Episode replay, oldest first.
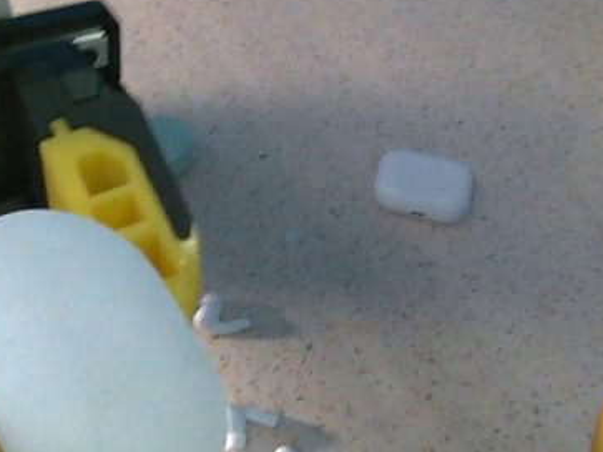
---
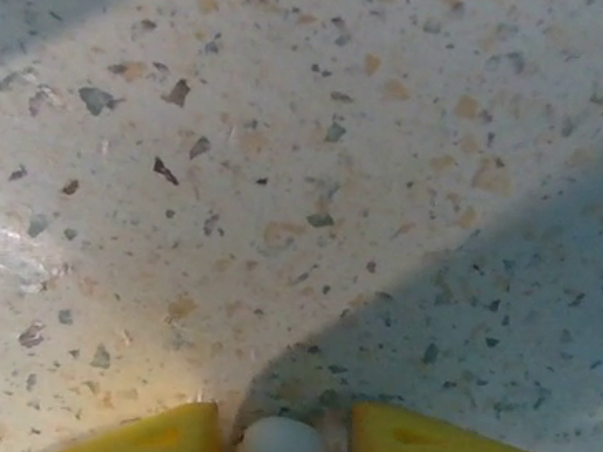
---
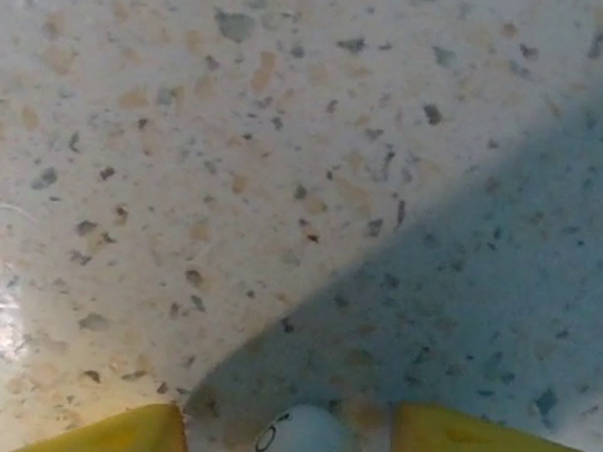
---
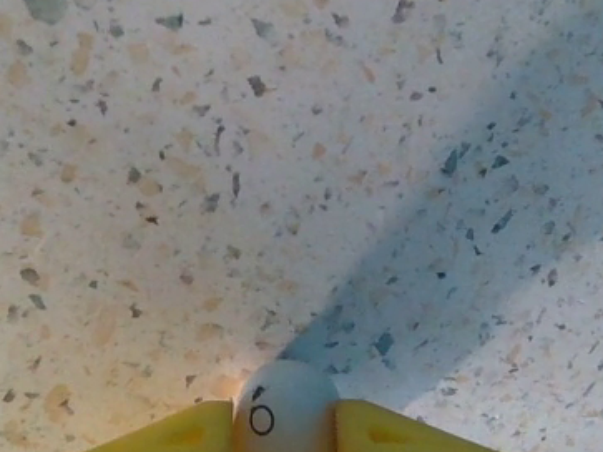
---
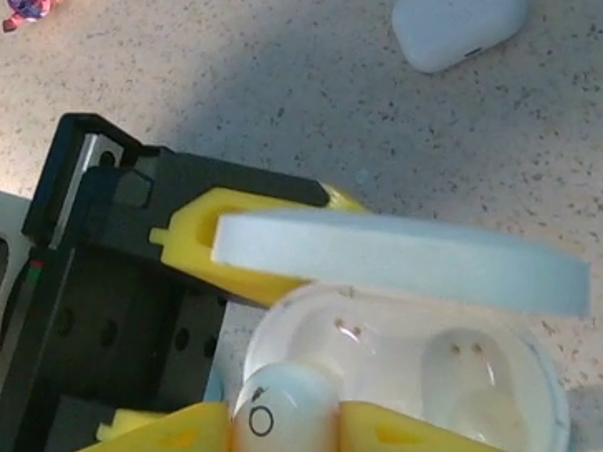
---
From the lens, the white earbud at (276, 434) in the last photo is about 8.7 centimeters away.
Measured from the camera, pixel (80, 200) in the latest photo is 15.0 centimeters away.
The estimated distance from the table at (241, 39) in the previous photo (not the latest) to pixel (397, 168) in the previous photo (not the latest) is 3.1 centimeters.
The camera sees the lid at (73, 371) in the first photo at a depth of 9.9 centimeters.
